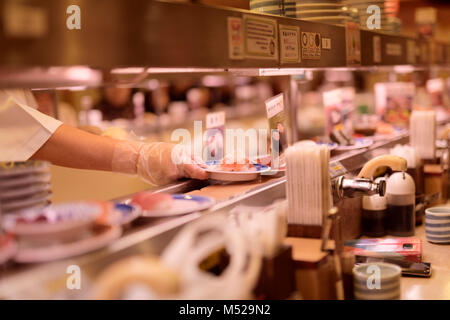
- Tell me the width of the plastic lid at (400, 184) in the real world. Measure in centimeters.
- 5 cm
- Planning a pinch grasp: is the condiment container at (400, 204) narrower than the 7 cm finger gap? (yes/no)
- yes
- how long the small dish at (69, 247) in real life
Measure in centimeters.
- 15 cm
